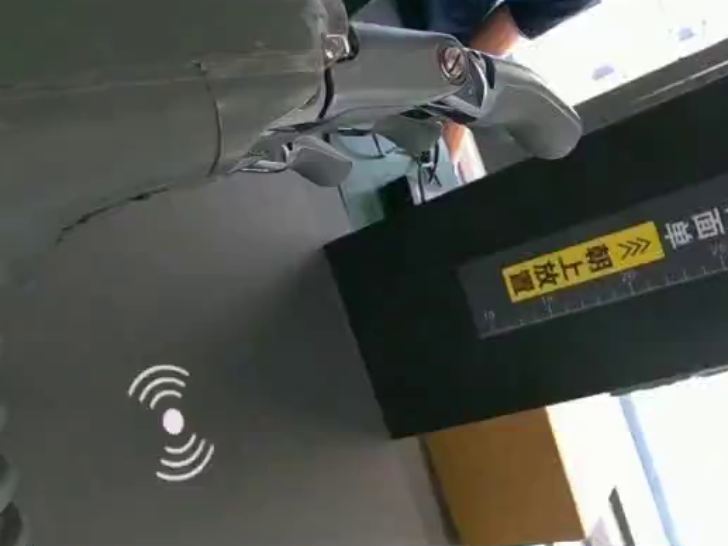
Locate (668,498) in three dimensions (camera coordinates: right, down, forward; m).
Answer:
(1.186, 0.883, 2.200)

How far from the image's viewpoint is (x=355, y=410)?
1.298ft

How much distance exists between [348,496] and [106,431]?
163 mm

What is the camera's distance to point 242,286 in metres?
0.344

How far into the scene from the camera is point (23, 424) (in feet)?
0.730

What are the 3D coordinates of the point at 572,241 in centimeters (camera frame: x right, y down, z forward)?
(11.6, -1.8, 32.7)

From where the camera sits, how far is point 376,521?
37.7 centimetres

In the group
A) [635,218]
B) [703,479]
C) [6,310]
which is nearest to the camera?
[6,310]

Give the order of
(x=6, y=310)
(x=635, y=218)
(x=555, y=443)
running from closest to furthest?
(x=6, y=310) < (x=635, y=218) < (x=555, y=443)

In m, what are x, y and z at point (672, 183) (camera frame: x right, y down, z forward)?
(0.158, -0.046, 0.295)

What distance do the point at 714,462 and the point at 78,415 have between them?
2.443 metres

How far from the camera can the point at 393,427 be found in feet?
1.348

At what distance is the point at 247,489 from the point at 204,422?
0.040 metres

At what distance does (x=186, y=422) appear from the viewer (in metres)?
0.282

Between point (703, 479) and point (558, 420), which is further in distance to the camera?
point (703, 479)

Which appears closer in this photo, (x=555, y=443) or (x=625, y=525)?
(x=555, y=443)

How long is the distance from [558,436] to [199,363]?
0.272 metres

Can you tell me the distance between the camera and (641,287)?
31.0cm

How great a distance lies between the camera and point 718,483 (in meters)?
2.102

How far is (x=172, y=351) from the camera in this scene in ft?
0.949

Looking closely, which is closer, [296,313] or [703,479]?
[296,313]

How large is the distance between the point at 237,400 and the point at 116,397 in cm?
6.9

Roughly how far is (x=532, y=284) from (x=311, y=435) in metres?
0.155
